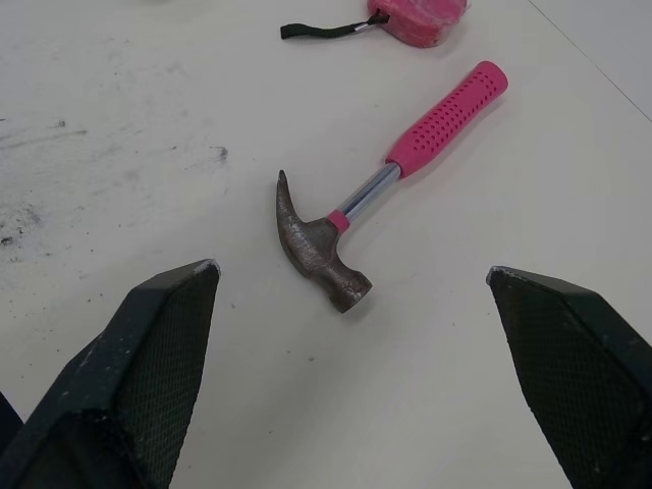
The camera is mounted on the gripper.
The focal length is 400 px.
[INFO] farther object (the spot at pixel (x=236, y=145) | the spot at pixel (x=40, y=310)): The spot at pixel (x=236, y=145)
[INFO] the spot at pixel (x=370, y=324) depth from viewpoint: 8 inches
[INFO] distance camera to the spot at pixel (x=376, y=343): 8 inches
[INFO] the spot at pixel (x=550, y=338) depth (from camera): 3 inches
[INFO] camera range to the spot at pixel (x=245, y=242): 8 inches
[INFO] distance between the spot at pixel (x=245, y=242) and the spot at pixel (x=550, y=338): 6 inches
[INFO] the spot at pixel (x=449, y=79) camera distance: 10 inches
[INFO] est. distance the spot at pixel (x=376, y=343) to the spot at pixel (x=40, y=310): 6 inches
